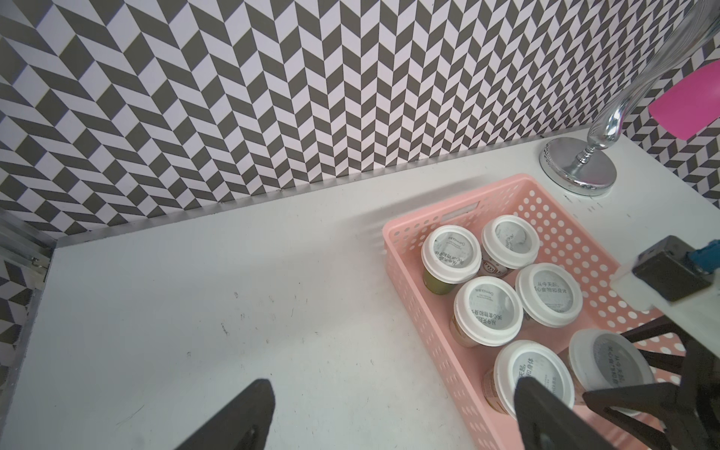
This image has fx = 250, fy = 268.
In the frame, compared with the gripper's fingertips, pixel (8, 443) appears lower.
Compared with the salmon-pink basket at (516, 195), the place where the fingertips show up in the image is lower.
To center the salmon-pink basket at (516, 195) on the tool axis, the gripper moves 224 millimeters right and 39 millimeters down.
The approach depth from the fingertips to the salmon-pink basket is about 336 millimeters.
